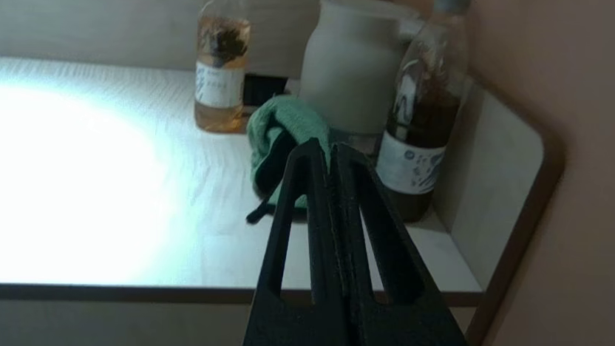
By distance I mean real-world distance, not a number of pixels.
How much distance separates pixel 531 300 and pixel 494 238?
0.196 feet

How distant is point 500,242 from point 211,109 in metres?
0.38

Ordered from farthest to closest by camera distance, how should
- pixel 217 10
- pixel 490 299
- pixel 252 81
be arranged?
pixel 252 81 → pixel 217 10 → pixel 490 299

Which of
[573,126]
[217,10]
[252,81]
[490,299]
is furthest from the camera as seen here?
[252,81]

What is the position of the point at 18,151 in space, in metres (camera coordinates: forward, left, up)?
(0.524, 0.325, 0.023)

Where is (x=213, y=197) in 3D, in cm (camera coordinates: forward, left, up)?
(50.7, 10.0, -2.7)

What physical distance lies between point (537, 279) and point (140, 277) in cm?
33.4

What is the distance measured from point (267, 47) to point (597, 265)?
0.61 meters

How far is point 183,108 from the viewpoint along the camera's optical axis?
2.252ft

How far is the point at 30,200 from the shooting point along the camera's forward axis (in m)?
0.46

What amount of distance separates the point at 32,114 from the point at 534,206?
0.59 meters

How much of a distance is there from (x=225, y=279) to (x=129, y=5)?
0.54 m

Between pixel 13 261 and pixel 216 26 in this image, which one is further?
pixel 216 26

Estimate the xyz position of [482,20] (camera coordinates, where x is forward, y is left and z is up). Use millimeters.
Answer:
(489, -178, 155)

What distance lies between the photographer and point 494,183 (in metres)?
0.42

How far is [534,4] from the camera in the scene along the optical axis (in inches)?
16.23

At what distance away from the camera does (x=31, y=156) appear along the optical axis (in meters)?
0.52

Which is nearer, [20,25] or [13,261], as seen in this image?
[13,261]

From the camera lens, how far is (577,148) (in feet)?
1.19

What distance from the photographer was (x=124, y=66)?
0.79 metres

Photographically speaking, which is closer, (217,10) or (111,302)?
(111,302)

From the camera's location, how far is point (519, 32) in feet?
1.42

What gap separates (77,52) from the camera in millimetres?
773
